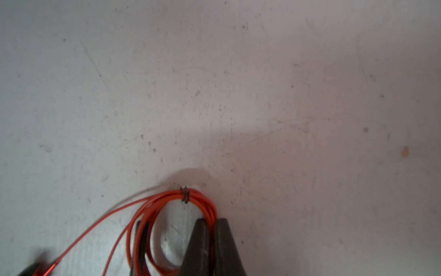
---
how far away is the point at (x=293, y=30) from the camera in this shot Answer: 10.4cm.
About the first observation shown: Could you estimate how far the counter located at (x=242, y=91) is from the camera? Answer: 10.3cm.
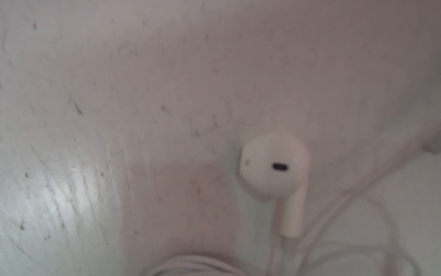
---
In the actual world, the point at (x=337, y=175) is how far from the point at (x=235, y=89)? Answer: 3.8cm.
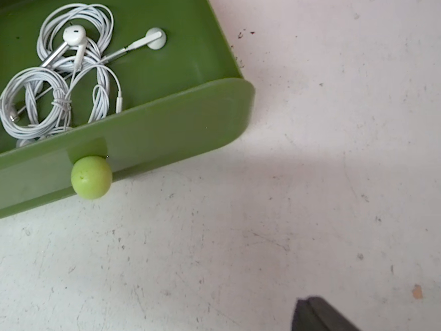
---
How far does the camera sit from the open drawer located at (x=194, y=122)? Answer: 18.3cm.
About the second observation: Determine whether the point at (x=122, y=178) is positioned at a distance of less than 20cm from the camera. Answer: Yes.
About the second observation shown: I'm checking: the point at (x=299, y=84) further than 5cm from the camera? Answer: Yes.
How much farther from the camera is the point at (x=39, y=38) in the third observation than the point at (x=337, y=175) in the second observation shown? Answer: 16.1cm.
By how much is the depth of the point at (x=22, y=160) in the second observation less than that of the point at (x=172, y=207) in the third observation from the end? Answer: 3.1cm.
